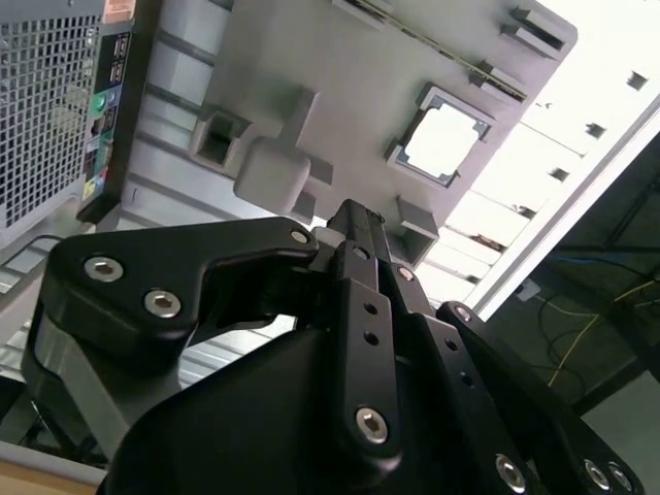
Query: Find the distance between the surface at <523, 428> and the surface at <354, 52>. I need it in inches.
Result: About 10.3 inches.
Query: Estimate the distance from the camera to the surface at <184, 112>. I need it in inches.
Result: About 12.4 inches.
Query: what is distance between the surface at <656, 323> and the surface at <575, 90>
I need it in inches.
Result: About 61.5 inches.
Query: am i right that the surface at <656, 323> is further from camera than the surface at <275, 87>
(Y/N)
Result: Y.
Query: closer to camera: the surface at <523, 428> or the surface at <248, 56>?
Result: The surface at <523, 428>.
Query: How far does the camera sit from the surface at <354, 52> in inches?
Result: About 11.2 inches.
Query: how far away is the surface at <575, 90> from the camera in this shot
I need it in inches.
Result: About 11.6 inches.
